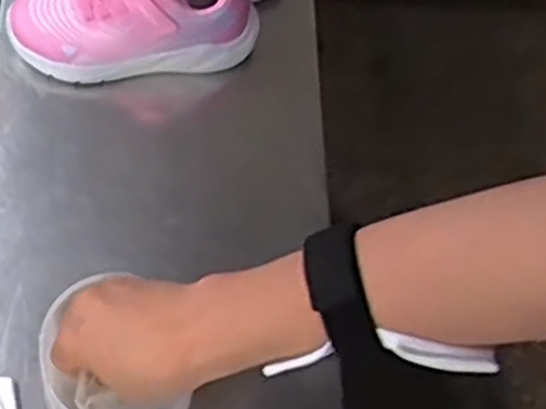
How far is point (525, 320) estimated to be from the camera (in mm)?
361

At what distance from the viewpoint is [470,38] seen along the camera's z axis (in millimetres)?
1566

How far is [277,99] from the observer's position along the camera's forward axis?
667 mm

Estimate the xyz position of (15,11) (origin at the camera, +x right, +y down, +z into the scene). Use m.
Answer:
(-0.206, -0.157, 0.623)

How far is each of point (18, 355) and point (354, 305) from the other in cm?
25.8

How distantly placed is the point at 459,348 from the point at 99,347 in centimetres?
17.0

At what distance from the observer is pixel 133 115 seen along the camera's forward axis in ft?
2.100

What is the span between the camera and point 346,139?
4.140ft

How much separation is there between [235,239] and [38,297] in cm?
14.4

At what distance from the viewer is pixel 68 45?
24.03 inches

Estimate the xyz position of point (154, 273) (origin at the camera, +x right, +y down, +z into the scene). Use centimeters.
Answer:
(-8.1, 4.7, 55.1)

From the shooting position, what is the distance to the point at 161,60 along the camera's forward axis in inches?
24.66

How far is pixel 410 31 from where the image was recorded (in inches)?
60.65

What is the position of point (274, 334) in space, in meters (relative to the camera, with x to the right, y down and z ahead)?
(-0.001, 0.059, 0.383)

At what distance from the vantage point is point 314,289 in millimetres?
370
